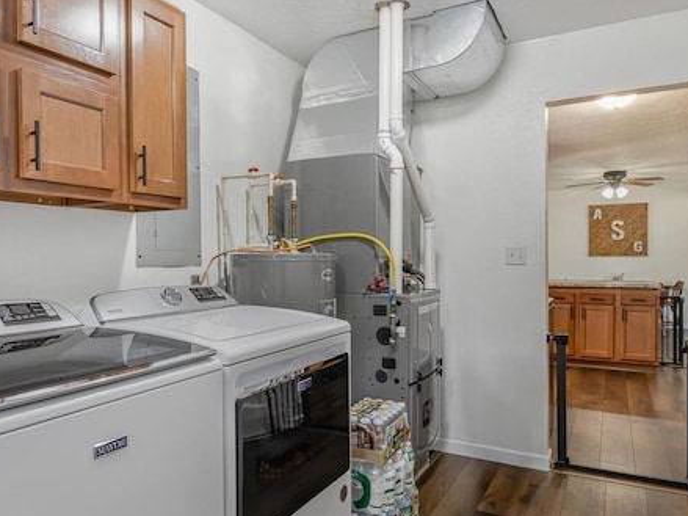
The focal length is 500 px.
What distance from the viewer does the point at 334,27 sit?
2689 mm

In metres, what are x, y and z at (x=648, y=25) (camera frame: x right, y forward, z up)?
(1.56, 2.60, 1.19)

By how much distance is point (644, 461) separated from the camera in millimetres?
2881

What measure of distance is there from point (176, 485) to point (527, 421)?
2.24m

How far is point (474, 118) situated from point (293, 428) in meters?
2.17

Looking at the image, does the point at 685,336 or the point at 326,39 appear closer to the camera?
the point at 326,39

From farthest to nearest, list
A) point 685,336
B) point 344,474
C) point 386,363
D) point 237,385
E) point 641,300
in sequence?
point 685,336 > point 641,300 > point 386,363 > point 344,474 > point 237,385

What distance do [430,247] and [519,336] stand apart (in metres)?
0.72

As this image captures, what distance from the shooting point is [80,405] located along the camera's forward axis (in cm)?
98

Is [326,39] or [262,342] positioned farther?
[326,39]

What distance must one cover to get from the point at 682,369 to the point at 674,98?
3017 mm

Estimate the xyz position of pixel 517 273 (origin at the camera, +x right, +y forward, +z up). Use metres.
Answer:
(0.99, 2.87, -0.09)

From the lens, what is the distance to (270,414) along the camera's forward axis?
4.80ft

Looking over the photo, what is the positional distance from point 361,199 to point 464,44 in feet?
3.00

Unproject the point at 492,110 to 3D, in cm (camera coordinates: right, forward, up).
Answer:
(86, 293, 86)

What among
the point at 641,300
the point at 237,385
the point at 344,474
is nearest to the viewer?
the point at 237,385

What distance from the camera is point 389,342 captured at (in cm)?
247

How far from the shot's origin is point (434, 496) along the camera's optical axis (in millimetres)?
2499

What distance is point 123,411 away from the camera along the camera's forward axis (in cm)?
105

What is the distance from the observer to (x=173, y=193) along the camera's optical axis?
1.86 m

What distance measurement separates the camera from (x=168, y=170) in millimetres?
1840

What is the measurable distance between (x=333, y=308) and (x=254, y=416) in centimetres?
100
